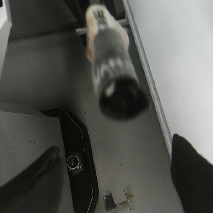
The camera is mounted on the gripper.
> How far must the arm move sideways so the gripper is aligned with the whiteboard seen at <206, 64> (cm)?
14.3 cm right.
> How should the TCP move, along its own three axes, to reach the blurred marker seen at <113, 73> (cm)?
0.3 cm left, 4.7 cm up, 0.1 cm forward.
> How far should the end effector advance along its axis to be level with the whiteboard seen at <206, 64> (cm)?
Approx. 26.1 cm.
